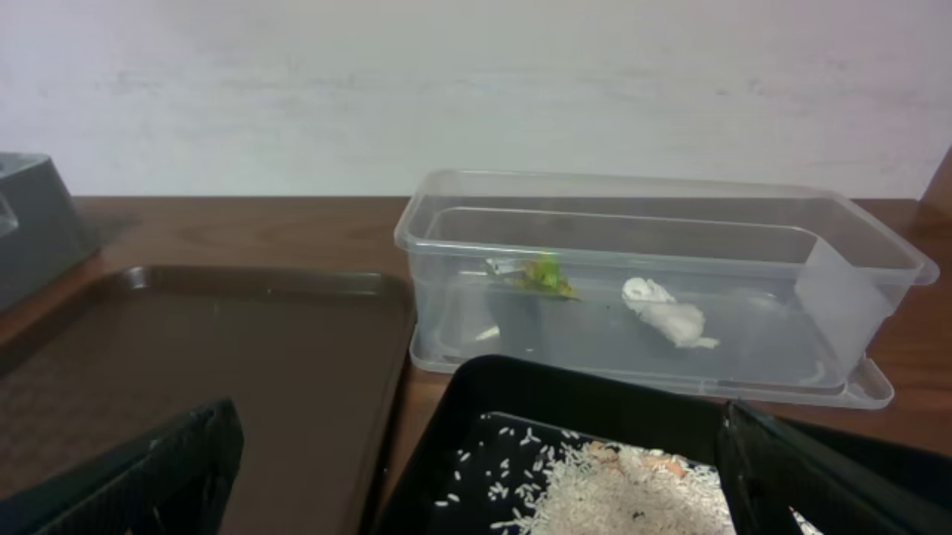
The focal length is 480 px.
(1) Closer to the jaws, the black tray @ (540,396) or is it the dark brown serving tray @ (170,339)?
Solution: Relative to the fingertips, the closer of the black tray @ (540,396) and the dark brown serving tray @ (170,339) is the black tray.
